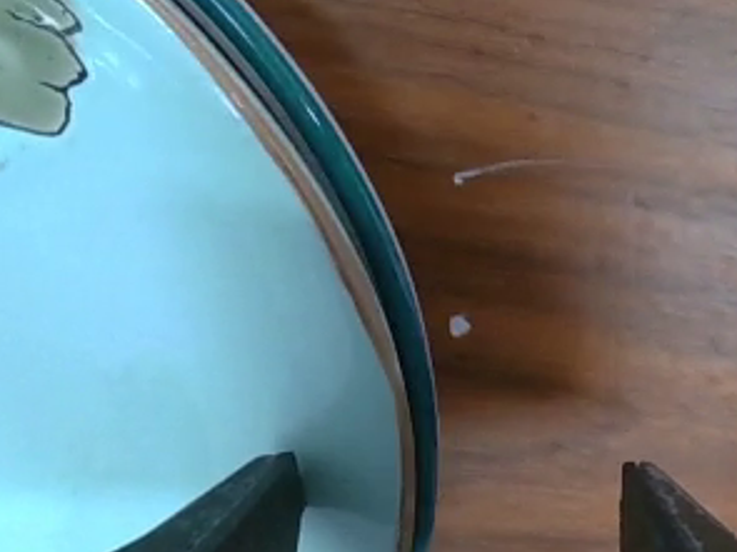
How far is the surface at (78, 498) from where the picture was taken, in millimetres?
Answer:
About 159 millimetres
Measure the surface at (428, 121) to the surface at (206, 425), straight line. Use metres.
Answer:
About 0.057 metres
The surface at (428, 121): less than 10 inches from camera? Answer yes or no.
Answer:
Yes
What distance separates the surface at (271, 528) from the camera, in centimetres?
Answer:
About 13.3 centimetres
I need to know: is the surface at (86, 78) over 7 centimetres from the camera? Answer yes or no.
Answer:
Yes
